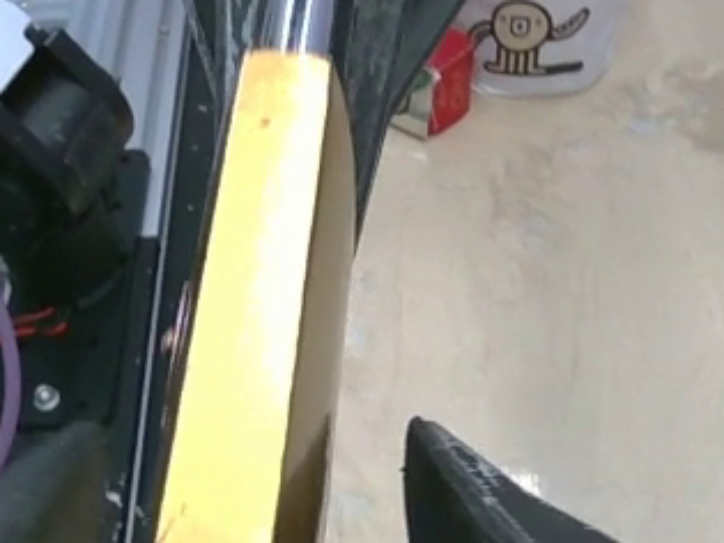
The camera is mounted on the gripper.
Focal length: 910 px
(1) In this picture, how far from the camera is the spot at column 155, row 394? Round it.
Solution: approx. 18 in
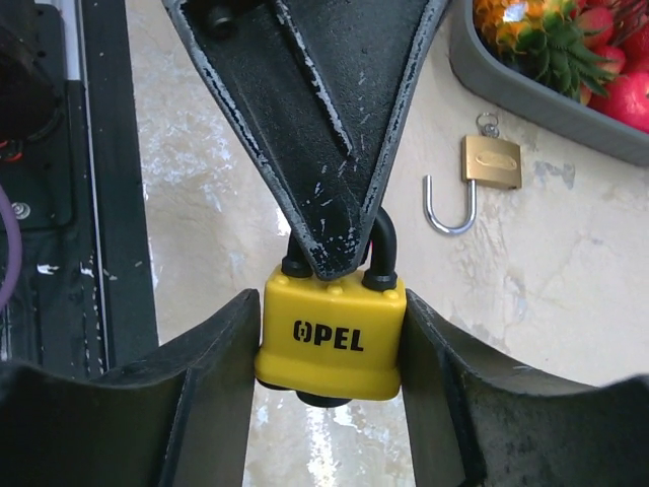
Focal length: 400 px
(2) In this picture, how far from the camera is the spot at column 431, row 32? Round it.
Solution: approx. 4 in
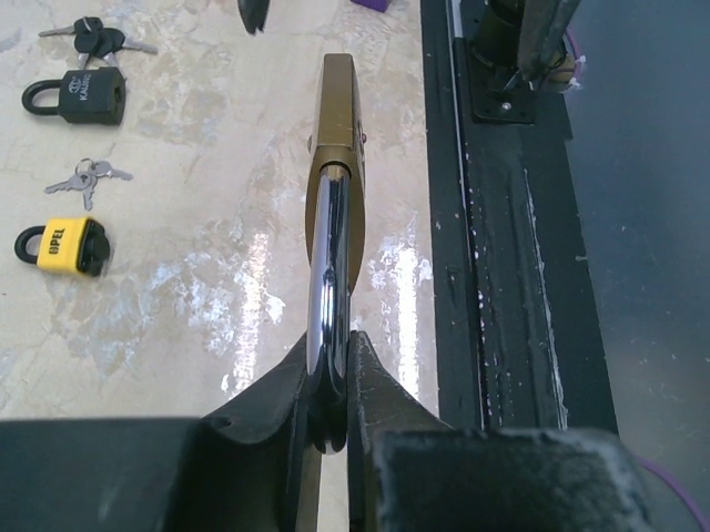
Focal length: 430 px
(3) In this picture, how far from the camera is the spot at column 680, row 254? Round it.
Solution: approx. 17 in
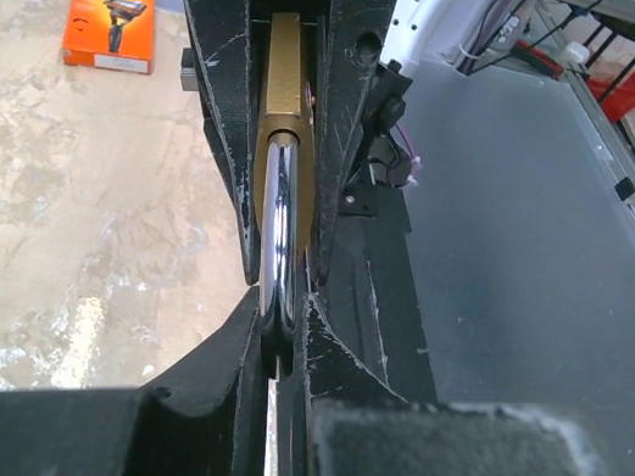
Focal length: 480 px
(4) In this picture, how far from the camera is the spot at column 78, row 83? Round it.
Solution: approx. 21 in
